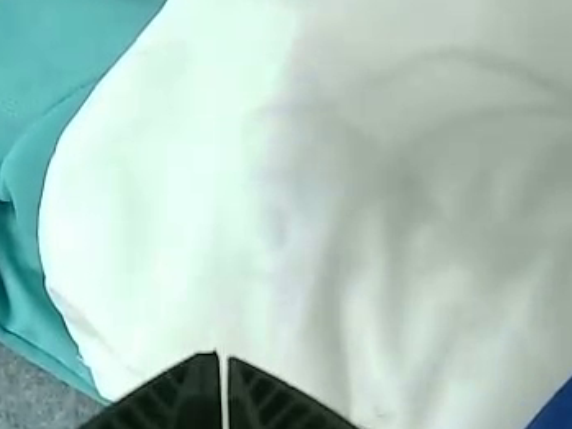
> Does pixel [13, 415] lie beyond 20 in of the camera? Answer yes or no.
No
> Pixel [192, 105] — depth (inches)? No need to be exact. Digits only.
8
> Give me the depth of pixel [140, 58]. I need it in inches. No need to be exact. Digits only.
8
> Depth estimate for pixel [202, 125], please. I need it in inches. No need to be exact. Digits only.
8
